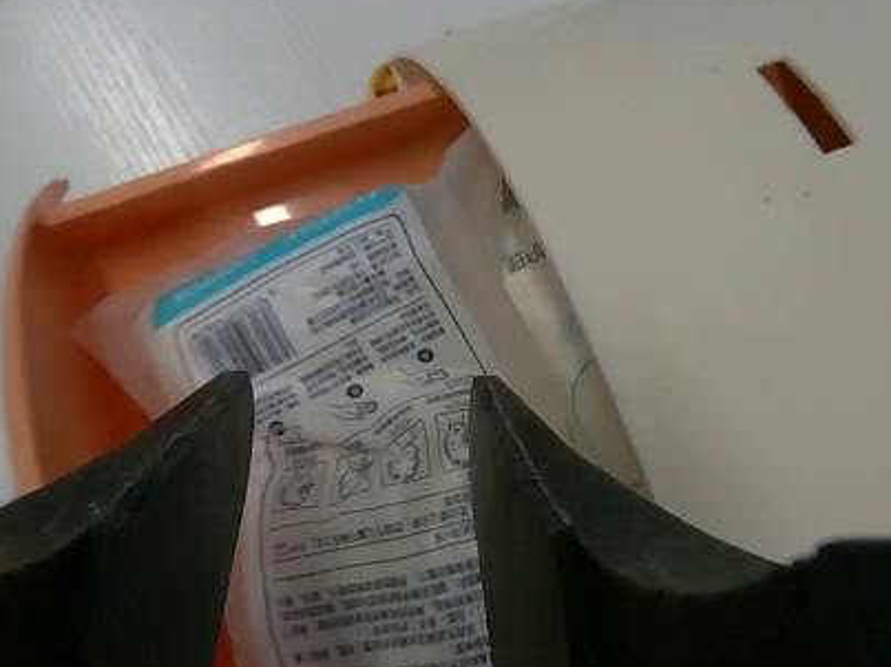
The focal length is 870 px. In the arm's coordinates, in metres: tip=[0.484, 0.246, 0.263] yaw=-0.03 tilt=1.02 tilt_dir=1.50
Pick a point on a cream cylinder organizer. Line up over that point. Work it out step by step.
Cream cylinder organizer: pixel (770, 268)
Where the gripper would land: (354, 396)
Gap right in the picture: about 0.068 m
Gap up in the picture: about 0.021 m
Picture right, in the arm's axes = (cos(yaw), sin(yaw)) = (cos(-0.03), sin(-0.03)) = (1.000, -0.030)
Picture up, in the arm's axes = (-sin(yaw), cos(yaw)) = (0.030, 1.000)
Move = gap right * picture right + gap up * picture up = 0.068 * (1.000, -0.030) + 0.021 * (0.030, 1.000) = (0.069, 0.019) m
Goal = tip + move = (0.484, 0.246) + (0.069, 0.019) = (0.553, 0.265) m
Length of the move = sqrt(0.069^2 + 0.019^2) = 0.072 m
Lined up to begin with (within 0.02 m)? 0.072 >= 0.02, so no
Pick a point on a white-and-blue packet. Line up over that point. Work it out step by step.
White-and-blue packet: pixel (352, 491)
Where the gripper would land: (354, 396)
Gap right in the picture: about 0.001 m
Gap up in the picture: about -0.017 m
Picture right, in the arm's axes = (cos(yaw), sin(yaw)) = (cos(-0.03), sin(-0.03)) = (1.000, -0.030)
Picture up, in the arm's axes = (-sin(yaw), cos(yaw)) = (0.030, 1.000)
Move = gap right * picture right + gap up * picture up = 0.001 * (1.000, -0.030) + (-0.017) * (0.030, 1.000) = (0.000, -0.017) m
Goal = tip + move = (0.484, 0.246) + (0.000, -0.017) = (0.484, 0.229) m
Length of the move = sqrt(0.000^2 + (-0.017)^2) = 0.017 m
Lined up to begin with (within 0.02 m)? 0.017 < 0.02, so yes
